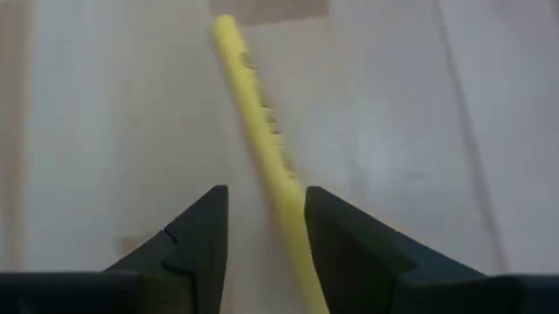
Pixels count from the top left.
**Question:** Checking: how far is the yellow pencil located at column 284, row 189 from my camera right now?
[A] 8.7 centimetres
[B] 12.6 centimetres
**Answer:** [B] 12.6 centimetres

